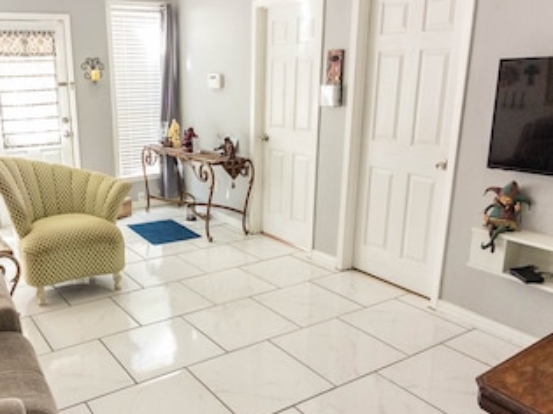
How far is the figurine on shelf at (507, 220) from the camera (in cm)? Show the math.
Endpoints: (493, 186), (493, 252)
Real size: about 36.5 cm
Apparent size = 252 - 186 = 66 px
Focal length: about 510 px
Depth = focal length * real size / apparent size = 510 * 36.5 / 66 = 282.0 cm
